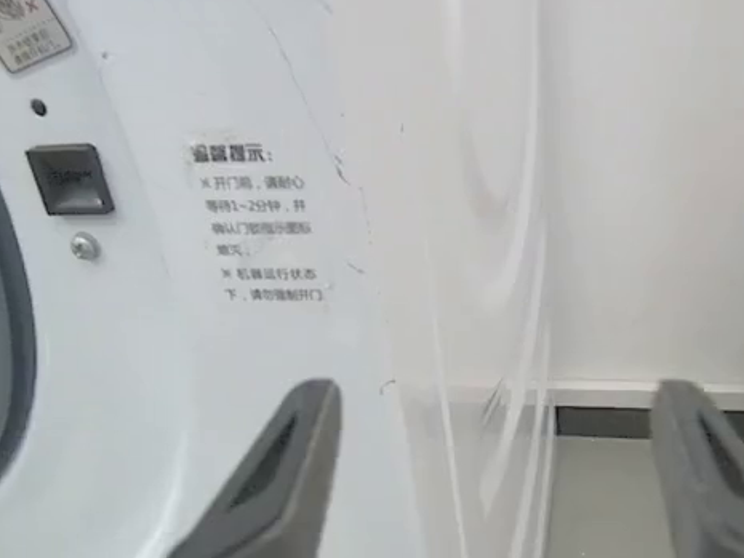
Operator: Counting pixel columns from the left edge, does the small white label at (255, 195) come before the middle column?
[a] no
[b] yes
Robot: b
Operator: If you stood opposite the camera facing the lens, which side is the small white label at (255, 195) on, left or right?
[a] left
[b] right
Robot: b
